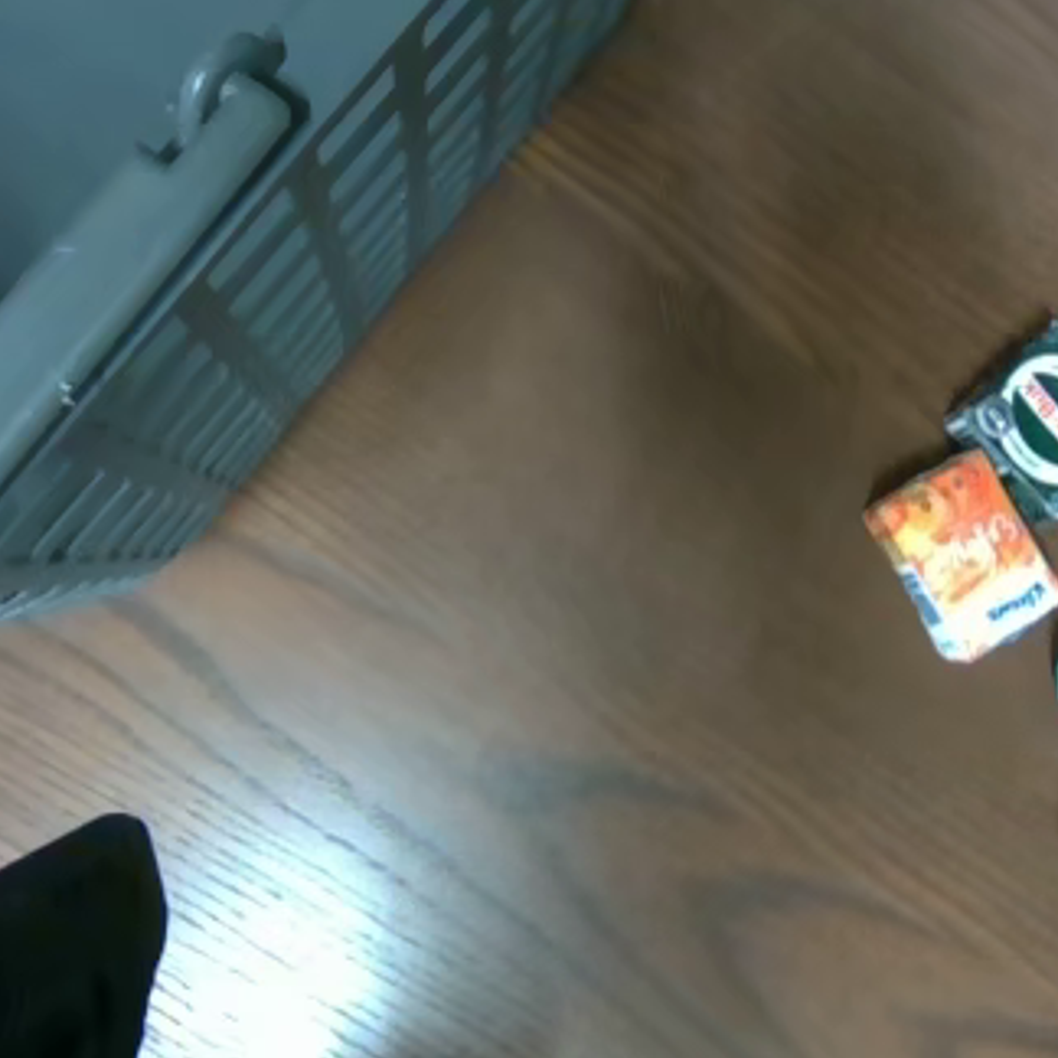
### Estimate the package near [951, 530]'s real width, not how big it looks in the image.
Approx. 5.4 cm.

